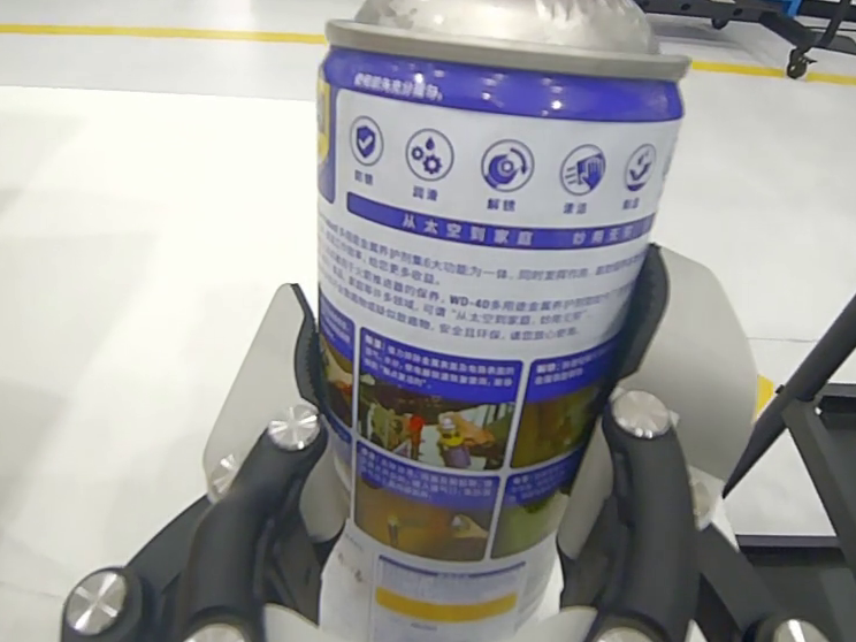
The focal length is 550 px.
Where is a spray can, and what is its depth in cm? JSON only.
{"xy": [501, 106], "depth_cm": 6.9}
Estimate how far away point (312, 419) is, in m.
0.087
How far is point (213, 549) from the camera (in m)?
0.068
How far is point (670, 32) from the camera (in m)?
2.263
